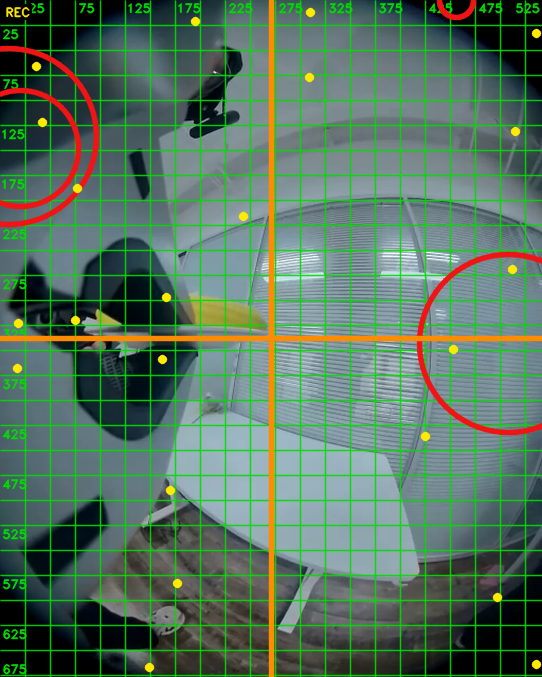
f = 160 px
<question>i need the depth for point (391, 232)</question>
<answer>72.7 cm</answer>
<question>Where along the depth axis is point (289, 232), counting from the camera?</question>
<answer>106.0 cm</answer>
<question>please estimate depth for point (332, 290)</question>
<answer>84.3 cm</answer>
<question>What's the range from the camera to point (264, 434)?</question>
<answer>72.6 cm</answer>
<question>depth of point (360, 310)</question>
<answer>75.8 cm</answer>
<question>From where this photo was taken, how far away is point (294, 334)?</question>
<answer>89.7 cm</answer>
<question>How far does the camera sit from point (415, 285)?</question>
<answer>63.8 cm</answer>
